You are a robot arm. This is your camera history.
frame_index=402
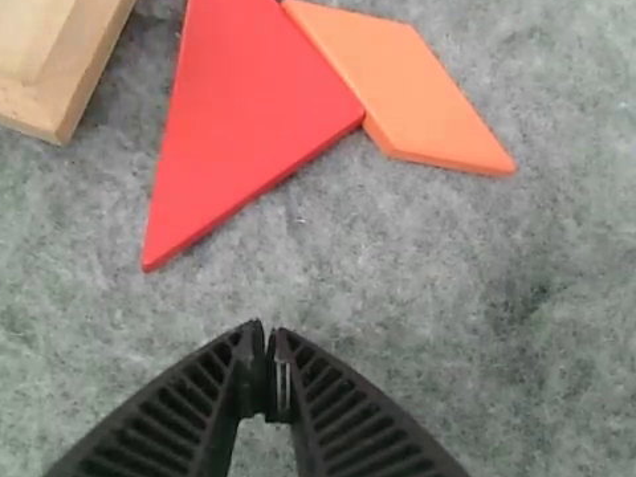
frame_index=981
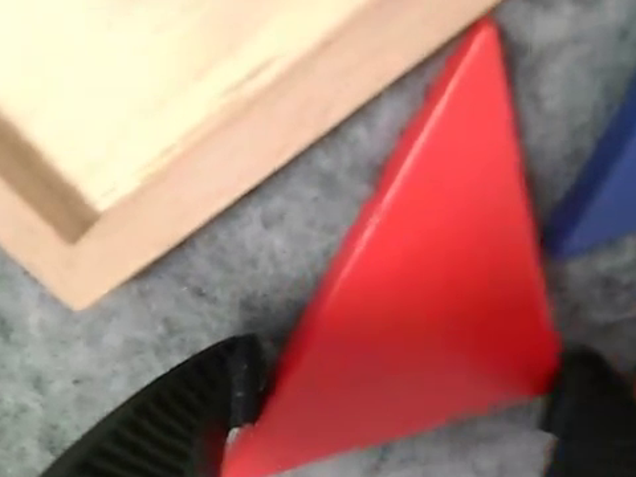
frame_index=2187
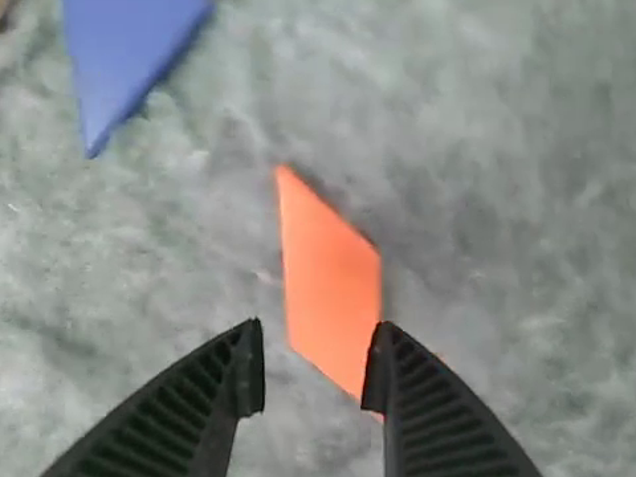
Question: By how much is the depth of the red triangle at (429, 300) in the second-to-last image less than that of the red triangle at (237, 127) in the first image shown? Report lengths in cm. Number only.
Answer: 4.7

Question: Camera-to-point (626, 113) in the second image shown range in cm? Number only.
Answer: 9.0

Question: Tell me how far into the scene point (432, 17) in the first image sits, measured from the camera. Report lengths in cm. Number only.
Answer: 17.3

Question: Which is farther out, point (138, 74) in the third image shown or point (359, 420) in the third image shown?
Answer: point (359, 420) in the third image shown

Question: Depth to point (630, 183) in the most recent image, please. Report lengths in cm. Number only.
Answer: 16.7

